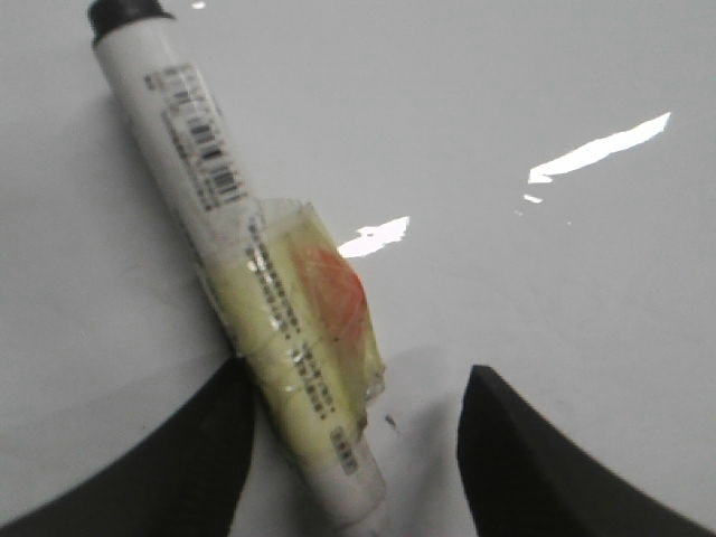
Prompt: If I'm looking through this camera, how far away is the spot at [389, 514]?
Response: around 13.1 cm

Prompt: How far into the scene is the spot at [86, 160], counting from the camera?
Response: around 11.3 cm

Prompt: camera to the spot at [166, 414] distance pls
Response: around 11.8 cm

